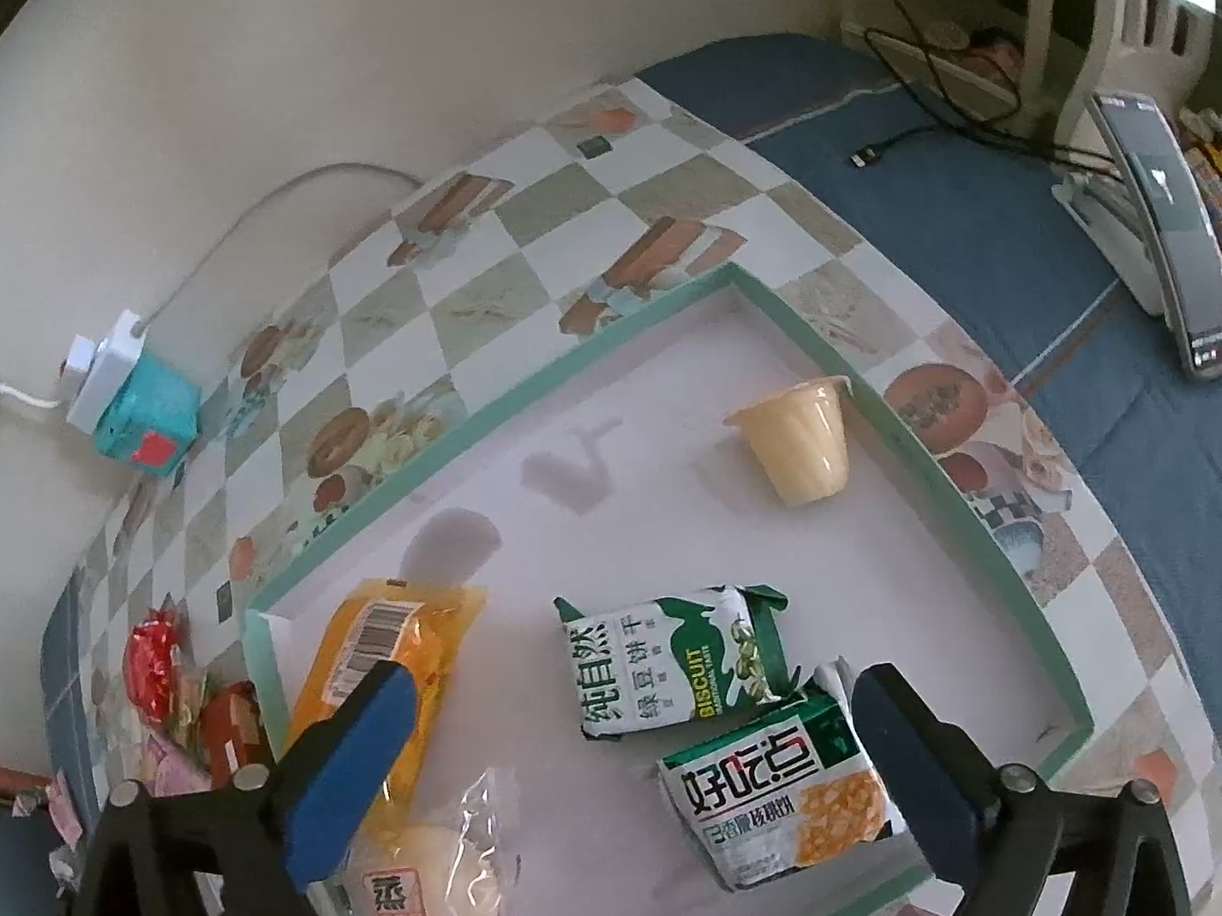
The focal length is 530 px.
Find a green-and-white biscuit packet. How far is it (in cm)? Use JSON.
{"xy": [703, 655], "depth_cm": 15.5}
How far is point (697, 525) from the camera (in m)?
0.20
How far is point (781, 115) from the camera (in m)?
0.27
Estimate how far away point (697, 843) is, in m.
0.14
